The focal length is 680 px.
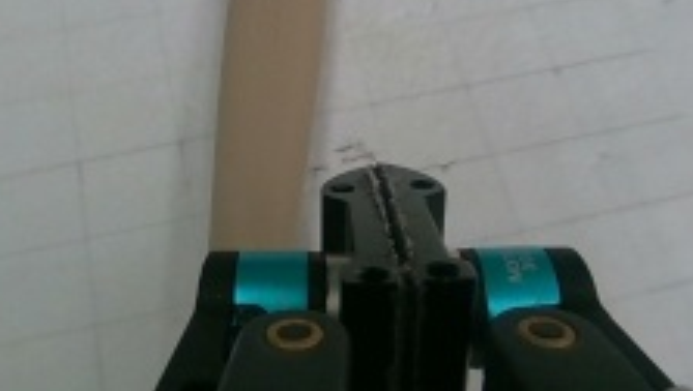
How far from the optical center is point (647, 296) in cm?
15.0

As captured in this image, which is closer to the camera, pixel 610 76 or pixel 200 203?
pixel 200 203

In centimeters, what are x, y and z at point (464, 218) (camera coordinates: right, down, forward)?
(2.6, 0.5, 15.4)

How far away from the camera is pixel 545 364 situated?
6.3cm

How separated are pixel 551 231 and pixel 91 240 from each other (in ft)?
0.337

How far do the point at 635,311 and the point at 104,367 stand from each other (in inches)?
4.45

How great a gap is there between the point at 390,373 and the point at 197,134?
9.8 centimetres

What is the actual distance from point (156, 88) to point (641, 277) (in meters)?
0.120

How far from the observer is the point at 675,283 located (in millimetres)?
151

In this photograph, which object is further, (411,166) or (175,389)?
(411,166)

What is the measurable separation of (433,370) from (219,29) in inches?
4.75

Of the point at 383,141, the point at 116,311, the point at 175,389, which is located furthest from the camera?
the point at 383,141

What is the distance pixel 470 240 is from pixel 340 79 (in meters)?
0.051

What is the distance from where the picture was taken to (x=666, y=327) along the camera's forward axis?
0.484 feet

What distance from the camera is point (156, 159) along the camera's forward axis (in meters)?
0.156

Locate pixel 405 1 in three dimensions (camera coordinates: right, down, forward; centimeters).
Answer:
(1.5, -5.1, 17.8)

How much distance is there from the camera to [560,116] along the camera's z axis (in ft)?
0.547

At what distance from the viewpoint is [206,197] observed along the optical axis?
0.501 ft

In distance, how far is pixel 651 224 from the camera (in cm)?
15.7

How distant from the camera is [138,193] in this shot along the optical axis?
0.499 ft

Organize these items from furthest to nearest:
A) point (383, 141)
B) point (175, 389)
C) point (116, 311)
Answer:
point (383, 141) > point (116, 311) > point (175, 389)

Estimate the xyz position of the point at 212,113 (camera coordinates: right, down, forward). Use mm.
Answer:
(-32, -20, 161)
